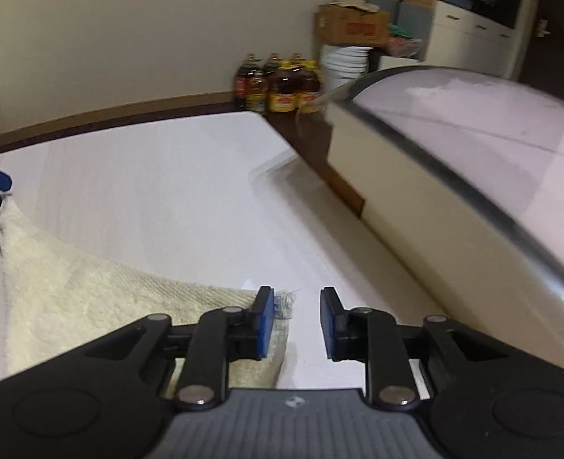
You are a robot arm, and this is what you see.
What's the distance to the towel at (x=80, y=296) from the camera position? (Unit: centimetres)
20.4 cm

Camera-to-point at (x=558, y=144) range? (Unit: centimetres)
30.1 cm

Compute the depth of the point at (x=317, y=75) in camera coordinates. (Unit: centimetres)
191.7 cm

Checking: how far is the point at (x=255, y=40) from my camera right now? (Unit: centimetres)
188.9 cm

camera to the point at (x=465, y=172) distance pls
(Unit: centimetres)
20.9 cm

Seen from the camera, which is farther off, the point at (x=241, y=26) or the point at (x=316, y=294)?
the point at (x=241, y=26)

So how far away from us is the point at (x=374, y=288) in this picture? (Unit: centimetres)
24.9 cm

